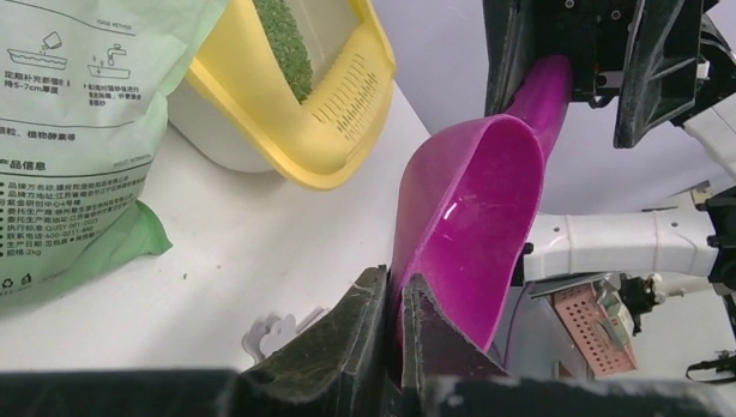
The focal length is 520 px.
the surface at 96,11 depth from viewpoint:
276 millimeters
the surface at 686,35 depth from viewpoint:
248 millimeters
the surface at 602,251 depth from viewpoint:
513 millimeters
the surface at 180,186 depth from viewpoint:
431 millimeters
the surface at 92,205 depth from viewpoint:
281 millimeters
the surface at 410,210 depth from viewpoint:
156 millimeters
